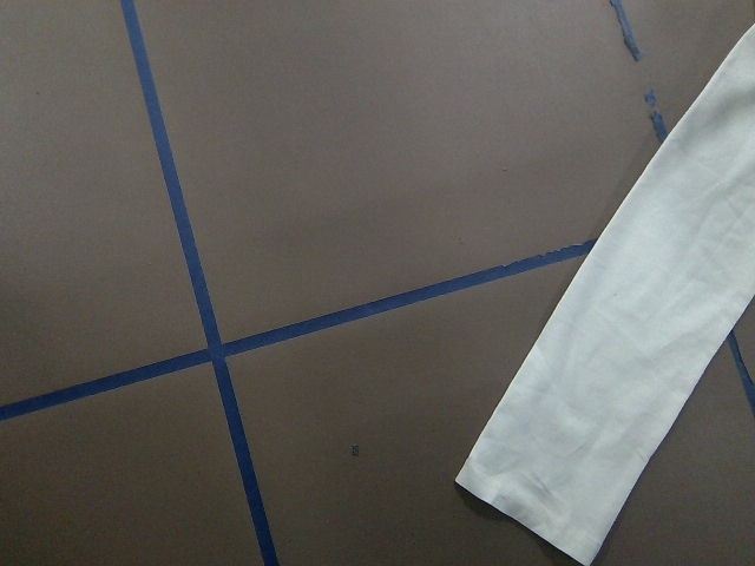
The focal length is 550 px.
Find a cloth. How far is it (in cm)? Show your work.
Location: (664, 283)
Edges: (593, 250), (728, 332)
Size in pixels = sqrt((728 - 593)**2 + (332 - 250)**2) = 158 px
Physical size ~ 13.0 cm
Distance from the camera = focal length * physical size / size in pixels = 550 * 13.0 / 158 = 45.3 cm
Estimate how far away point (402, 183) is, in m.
0.44
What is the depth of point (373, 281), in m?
0.42
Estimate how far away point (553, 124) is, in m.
0.46
